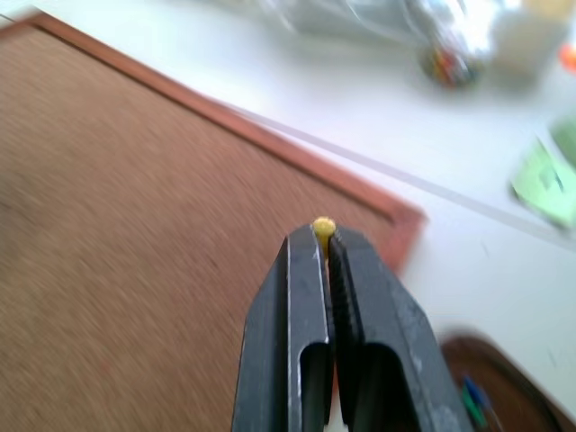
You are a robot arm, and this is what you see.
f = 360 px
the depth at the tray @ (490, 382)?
18.7cm
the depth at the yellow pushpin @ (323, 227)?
9.3cm
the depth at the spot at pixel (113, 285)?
20.1cm
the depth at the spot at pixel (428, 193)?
26.2cm
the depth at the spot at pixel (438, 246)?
23.6cm
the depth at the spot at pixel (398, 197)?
25.8cm
